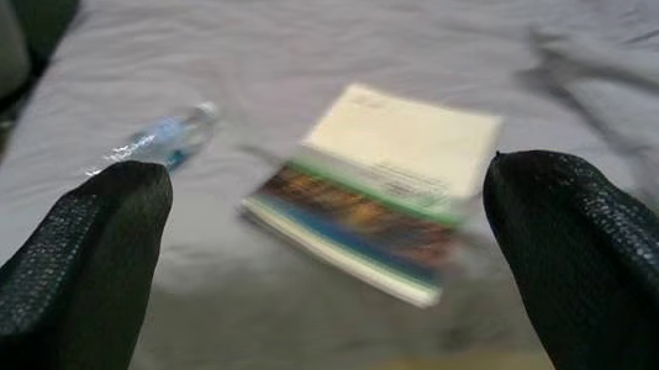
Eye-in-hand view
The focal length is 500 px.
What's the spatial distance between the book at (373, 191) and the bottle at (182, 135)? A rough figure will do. 25 cm
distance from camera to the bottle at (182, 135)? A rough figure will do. 63 cm
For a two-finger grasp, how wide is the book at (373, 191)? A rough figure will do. 21 cm
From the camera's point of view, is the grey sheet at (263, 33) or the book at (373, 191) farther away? the grey sheet
